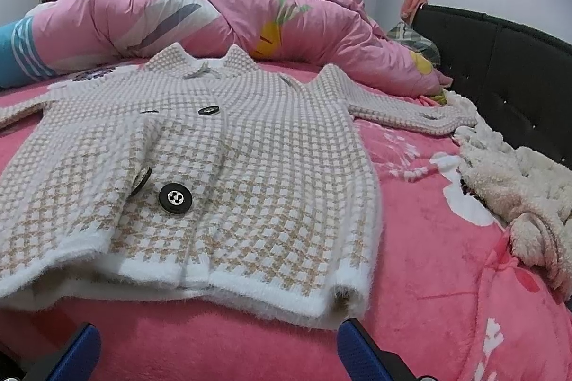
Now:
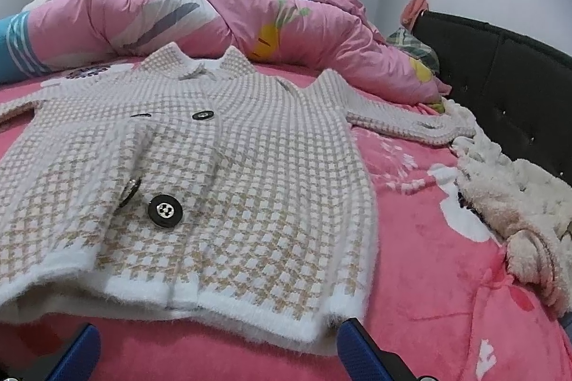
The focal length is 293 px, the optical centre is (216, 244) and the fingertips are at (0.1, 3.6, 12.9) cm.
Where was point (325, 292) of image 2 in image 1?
[331, 268]
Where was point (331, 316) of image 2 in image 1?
[338, 287]
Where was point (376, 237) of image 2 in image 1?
[380, 218]
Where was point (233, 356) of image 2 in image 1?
[244, 333]
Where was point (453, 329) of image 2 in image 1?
[461, 308]
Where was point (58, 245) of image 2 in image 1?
[73, 229]
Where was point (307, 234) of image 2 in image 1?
[312, 218]
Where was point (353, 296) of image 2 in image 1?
[358, 268]
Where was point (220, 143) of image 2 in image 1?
[227, 136]
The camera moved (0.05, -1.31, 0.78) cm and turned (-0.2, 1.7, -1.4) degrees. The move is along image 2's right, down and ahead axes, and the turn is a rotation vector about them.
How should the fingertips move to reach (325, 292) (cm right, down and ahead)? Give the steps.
In image 1: (331, 268)
Lens distortion: small
Corrected for the turn = (331, 268) rotated by (0.2, -1.7, 1.4) degrees = (320, 269)
Parallax in y = 269 - 292 = -23 px
Pixels from centre = 269 - 244 = 25 px
Depth = (focal length * move down - pixels from centre * move ahead) / parallax = (293 * (-1.31) - 25 * 0.78) / (-23) = (-383.83 - 19.5) / (-23) = -403.33 / (-23) = 17.5 cm
Right of the camera ~ 6.9 cm
Down from the camera ~ 3.1 cm
Offset = (right, down, depth) - fingertips = (6.9, 3.1, 17.5) - (0.1, 3.6, 12.9) = (6.8, -0.5, 4.6) cm
Between the fingers? no
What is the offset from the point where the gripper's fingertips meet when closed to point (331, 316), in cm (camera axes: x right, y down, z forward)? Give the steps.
In image 1: (338, 287)
Lens distortion: too large to triangulate
Depth by eye ~ 14.9 cm
Right of the camera ~ 6.3 cm
Down from the camera ~ 4.0 cm
Offset = (right, down, depth) - fingertips = (6.3, 4.0, 14.9) - (0.1, 3.6, 12.9) = (6.2, 0.4, 2.0) cm
Between the fingers? no
